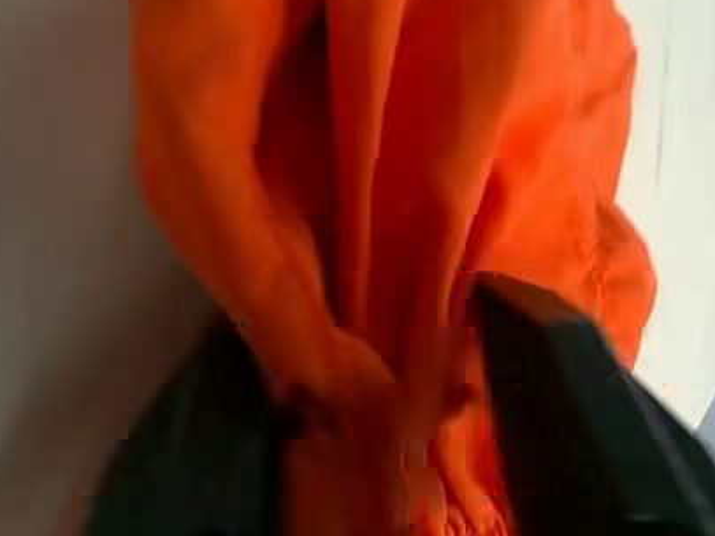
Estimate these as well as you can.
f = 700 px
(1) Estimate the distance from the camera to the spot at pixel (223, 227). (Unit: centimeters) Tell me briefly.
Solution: Around 6.8cm.
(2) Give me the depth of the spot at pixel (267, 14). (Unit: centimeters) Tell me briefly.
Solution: Looks like 7.0cm.
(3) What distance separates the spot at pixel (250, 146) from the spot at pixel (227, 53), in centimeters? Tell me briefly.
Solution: Approximately 0.9cm.
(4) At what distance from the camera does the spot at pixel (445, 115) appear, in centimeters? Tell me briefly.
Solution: Its depth is about 8.3cm.
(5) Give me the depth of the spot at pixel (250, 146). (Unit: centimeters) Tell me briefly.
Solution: It's roughly 7.0cm from the lens.
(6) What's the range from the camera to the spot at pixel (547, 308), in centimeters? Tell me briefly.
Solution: The depth is 8.3cm.
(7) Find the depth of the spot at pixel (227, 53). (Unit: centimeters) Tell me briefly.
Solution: 6.7cm from the camera.
